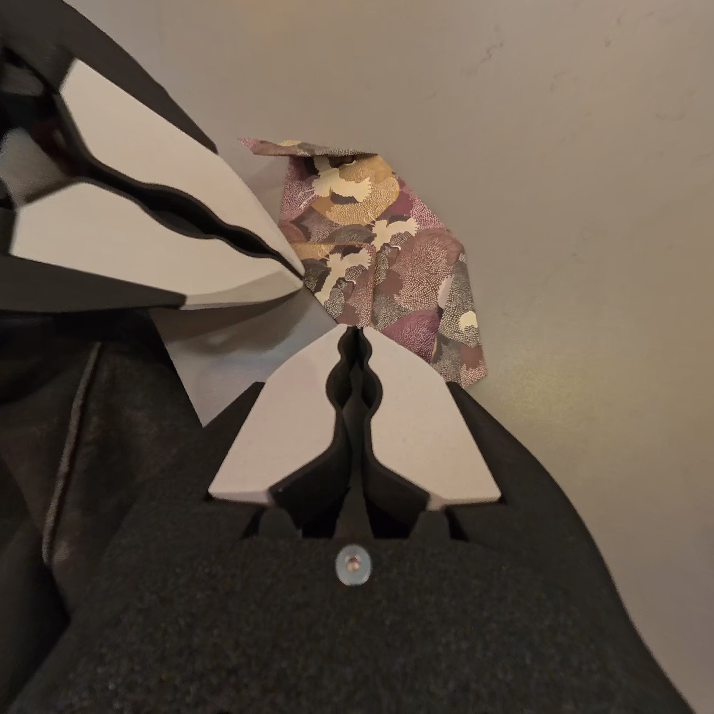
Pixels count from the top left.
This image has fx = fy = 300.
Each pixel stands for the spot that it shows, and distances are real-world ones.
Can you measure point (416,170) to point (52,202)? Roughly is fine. Approximately 14 centimetres
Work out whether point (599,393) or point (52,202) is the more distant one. Point (599,393)
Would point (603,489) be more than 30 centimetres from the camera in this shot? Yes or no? No
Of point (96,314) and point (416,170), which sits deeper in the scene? Point (416,170)
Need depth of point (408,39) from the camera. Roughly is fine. Approximately 16 centimetres
